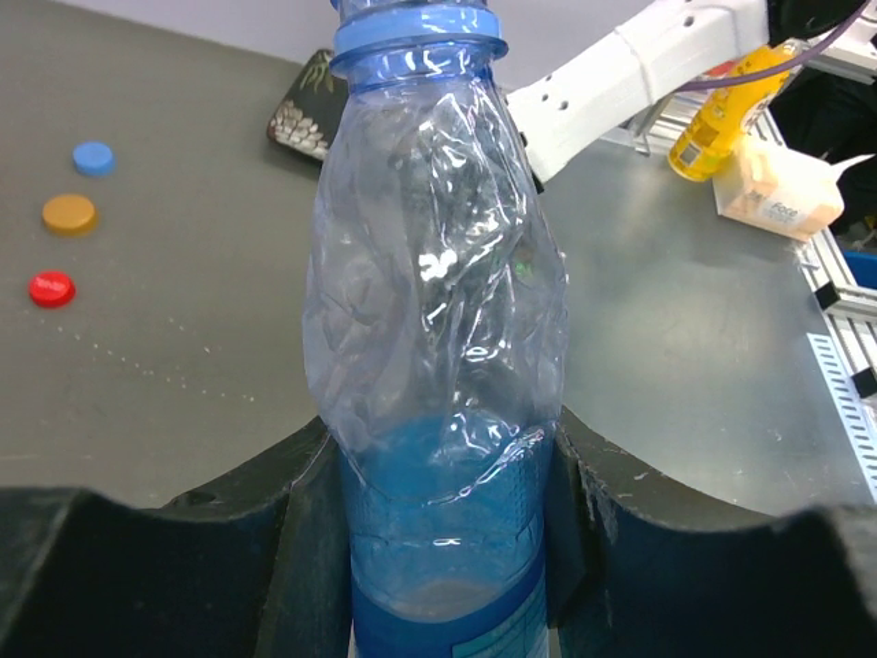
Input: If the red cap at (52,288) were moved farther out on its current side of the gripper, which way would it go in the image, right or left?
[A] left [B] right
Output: [A]
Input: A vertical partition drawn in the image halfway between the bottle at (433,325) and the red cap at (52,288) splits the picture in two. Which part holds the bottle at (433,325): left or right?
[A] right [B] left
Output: [A]
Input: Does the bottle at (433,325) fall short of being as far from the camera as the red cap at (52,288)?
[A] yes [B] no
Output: [A]
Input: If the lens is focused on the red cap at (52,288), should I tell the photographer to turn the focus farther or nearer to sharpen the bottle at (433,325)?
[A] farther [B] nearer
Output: [B]
